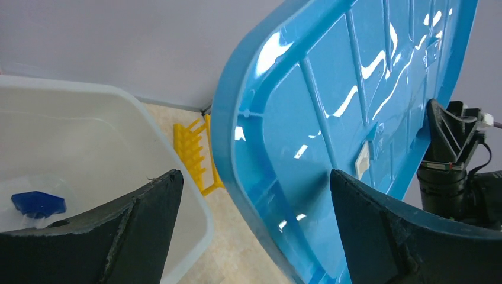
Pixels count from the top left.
Query: With +z pointing forward from the camera, does the blue cap @ [39, 204] have the greater z coordinate compared with the blue lid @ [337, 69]?
Result: Yes.
Query: From the camera's perspective, is 'to the right of the blue lid' a wrong description of where the blue cap @ [39, 204] is?
Result: Yes.
Query: Suppose the blue cap @ [39, 204] gets towed away from the blue lid. Which side of the blue cap @ [39, 204] is at the back, right or left?
Result: Right.
Query: Tearing strips off a print of this image starting at its top, which of the blue lid or the blue cap @ [39, 204] is torn away first?
Result: The blue lid.
